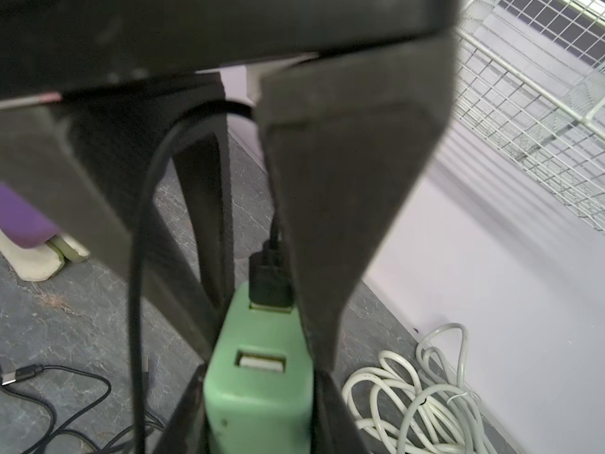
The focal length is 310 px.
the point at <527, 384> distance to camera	47 centimetres
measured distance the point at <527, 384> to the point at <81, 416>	52 centimetres
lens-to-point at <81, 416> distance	22 centimetres
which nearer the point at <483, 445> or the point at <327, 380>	the point at <327, 380>
